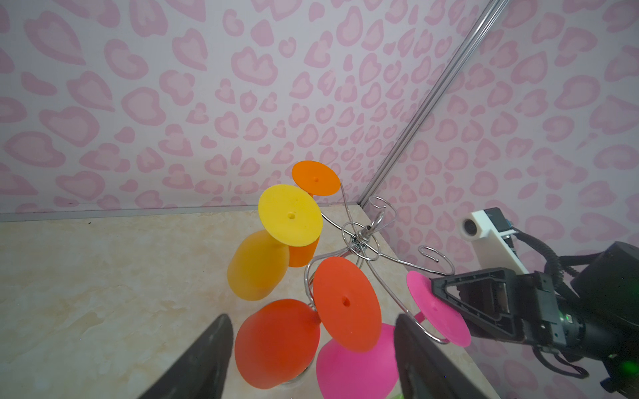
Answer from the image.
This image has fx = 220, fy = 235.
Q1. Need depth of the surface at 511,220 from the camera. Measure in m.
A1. 0.627

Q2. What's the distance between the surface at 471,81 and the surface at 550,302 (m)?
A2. 0.695

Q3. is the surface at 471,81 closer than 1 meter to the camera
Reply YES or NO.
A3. YES

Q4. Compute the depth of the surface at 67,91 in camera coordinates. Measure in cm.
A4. 37.6

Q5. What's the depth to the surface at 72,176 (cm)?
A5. 45.7

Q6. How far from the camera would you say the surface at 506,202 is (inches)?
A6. 25.0

